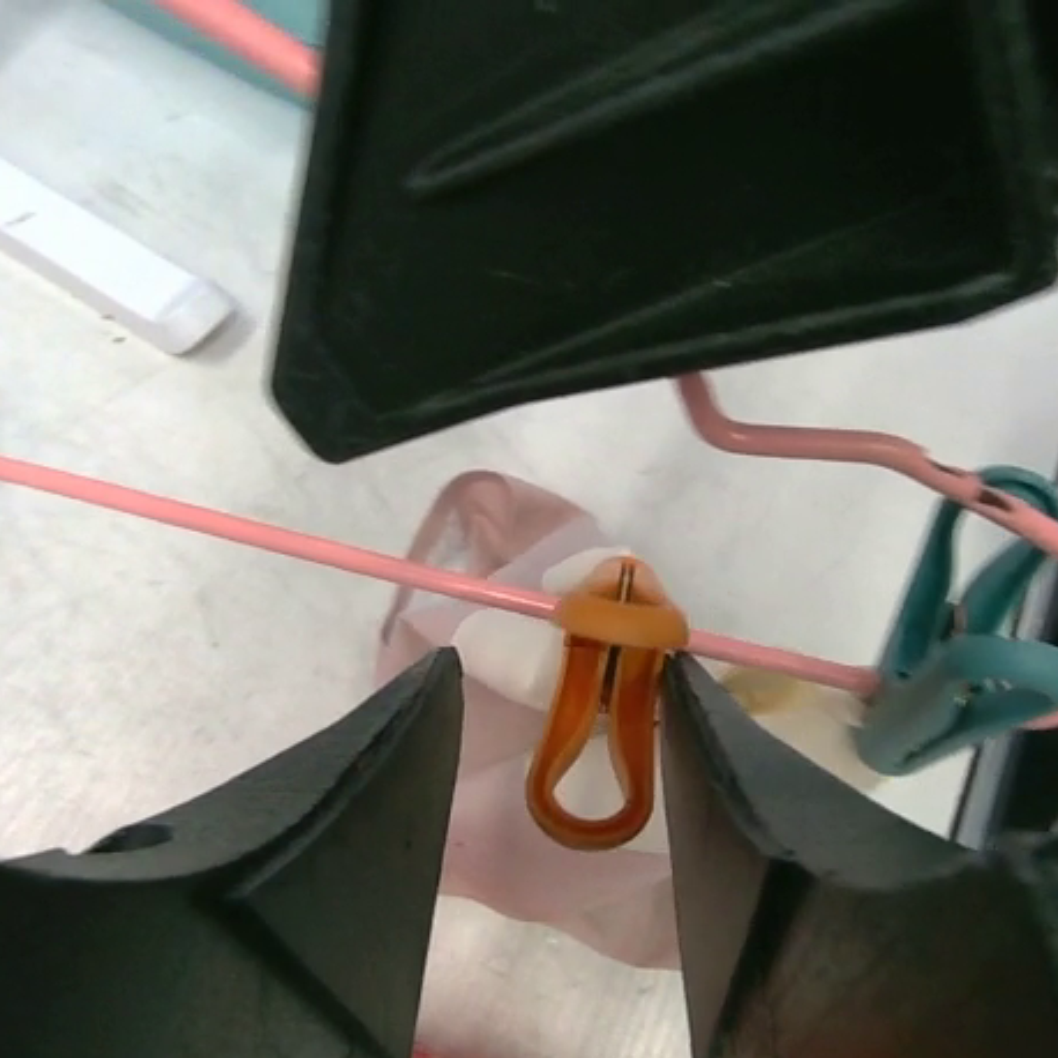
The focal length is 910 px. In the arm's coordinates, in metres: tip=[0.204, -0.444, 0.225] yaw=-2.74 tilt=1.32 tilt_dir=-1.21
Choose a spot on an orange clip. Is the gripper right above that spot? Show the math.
Orange clip: pixel (604, 705)
Spot straight below the gripper: (561, 673)
Gap right in the image ≈ 0.008 m
Gap up in the image ≈ -0.004 m
Image right, in the arm's axes = (cos(yaw), sin(yaw)) = (cos(-2.74), sin(-2.74)) = (-0.920, -0.391)
Image up, in the arm's axes = (-sin(yaw), cos(yaw)) = (0.391, -0.920)
Move = gap right × image right + gap up × image up = 0.008 × (-0.920, -0.391) + (-0.004) × (0.391, -0.920) = (-0.009, 0.001) m
Goal = tip + move = (0.204, -0.444) + (-0.009, 0.001) = (0.195, -0.443) m
Distance to move = √((-0.009)² + 0.001²) = 0.009 m
Lined up (within 0.02 m)? 0.009 < 0.02, so yes
